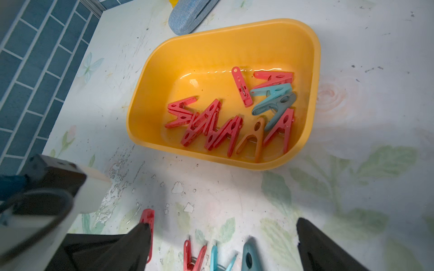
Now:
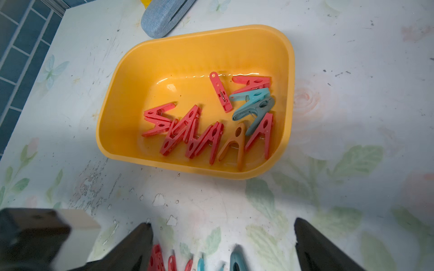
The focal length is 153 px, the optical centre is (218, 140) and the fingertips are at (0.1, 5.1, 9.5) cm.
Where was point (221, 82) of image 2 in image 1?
[243, 77]
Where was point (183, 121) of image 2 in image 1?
[203, 114]
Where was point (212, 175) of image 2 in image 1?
[228, 164]
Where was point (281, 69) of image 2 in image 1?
[305, 64]
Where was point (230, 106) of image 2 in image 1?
[250, 101]
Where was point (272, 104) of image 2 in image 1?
[293, 100]
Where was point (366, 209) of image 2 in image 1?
[392, 213]
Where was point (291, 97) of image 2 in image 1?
[315, 93]
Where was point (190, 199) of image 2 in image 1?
[206, 188]
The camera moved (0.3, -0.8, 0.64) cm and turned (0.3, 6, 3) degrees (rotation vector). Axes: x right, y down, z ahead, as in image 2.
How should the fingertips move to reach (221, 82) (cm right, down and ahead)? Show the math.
Same point in image 1: (243, 77)
Lens distortion: small
With the camera's turn undone = (243, 77) rotated by (-0.3, -6, -3) degrees = (223, 78)
Parallax in y = 78 - 82 = -4 px, too small to triangulate
Depth by eye ~ 24.8 cm
Right of the camera ~ 0.5 cm
Down from the camera ~ -8.8 cm
From the fingertips = (right, down, depth) - fingertips = (0.5, -8.8, 24.8) - (0.1, 5.1, 9.5) = (0.4, -13.9, 15.3) cm
Between the fingers? no
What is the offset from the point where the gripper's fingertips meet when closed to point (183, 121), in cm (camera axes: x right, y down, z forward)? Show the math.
Same point in image 1: (203, 114)
Lens distortion: small
With the camera's turn undone = (203, 114) rotated by (-0.3, -6, -3) degrees = (185, 116)
Parallax in y = 116 - 121 = -5 px, too small to triangulate
Depth by eye ~ 23.7 cm
Right of the camera ~ -5.5 cm
Down from the camera ~ -2.6 cm
From the fingertips = (right, down, depth) - fingertips = (-5.5, -2.6, 23.7) - (0.1, 5.1, 9.5) = (-5.6, -7.7, 14.2) cm
Between the fingers? no
